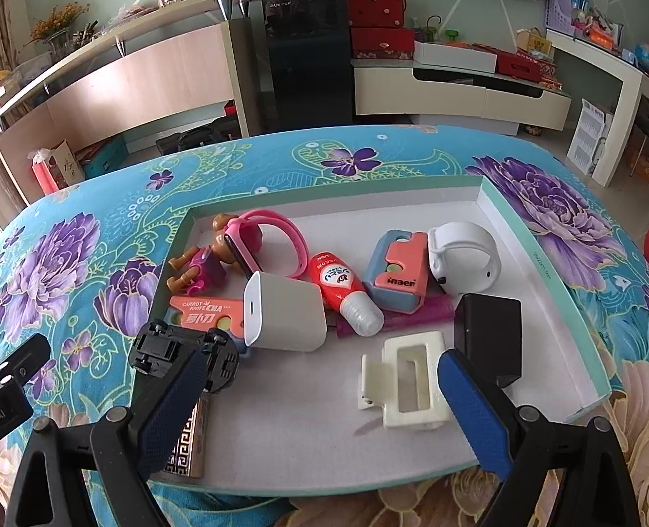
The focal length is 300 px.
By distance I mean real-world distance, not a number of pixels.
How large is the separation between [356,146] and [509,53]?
1.67 m

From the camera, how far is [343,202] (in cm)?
26.8

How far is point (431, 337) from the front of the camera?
151 millimetres

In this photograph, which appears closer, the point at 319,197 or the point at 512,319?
the point at 512,319

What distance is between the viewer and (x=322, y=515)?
11.7 centimetres

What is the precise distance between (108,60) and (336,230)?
69.37 inches

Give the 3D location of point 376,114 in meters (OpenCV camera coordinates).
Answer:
(0.251, -0.720, 1.301)

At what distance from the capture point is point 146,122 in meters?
1.21

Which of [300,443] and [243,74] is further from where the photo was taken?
[243,74]

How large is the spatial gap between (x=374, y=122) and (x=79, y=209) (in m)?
1.31

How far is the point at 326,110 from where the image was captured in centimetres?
114.7

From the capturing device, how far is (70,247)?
0.926 ft

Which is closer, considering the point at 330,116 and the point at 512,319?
the point at 512,319

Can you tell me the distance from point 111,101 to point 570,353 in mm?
1783

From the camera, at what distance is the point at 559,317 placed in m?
0.17

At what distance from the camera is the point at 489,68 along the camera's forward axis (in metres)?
1.06

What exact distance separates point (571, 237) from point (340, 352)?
266 mm

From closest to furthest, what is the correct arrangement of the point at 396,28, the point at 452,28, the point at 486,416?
the point at 486,416
the point at 396,28
the point at 452,28

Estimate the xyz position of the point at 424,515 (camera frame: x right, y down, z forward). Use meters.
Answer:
(0.055, 0.135, 0.110)

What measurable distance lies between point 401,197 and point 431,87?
3.856 ft

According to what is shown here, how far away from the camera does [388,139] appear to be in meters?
0.36

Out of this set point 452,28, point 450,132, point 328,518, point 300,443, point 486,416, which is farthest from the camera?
point 452,28

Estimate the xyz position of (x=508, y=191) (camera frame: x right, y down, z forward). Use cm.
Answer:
(20.6, -8.1, 28.2)
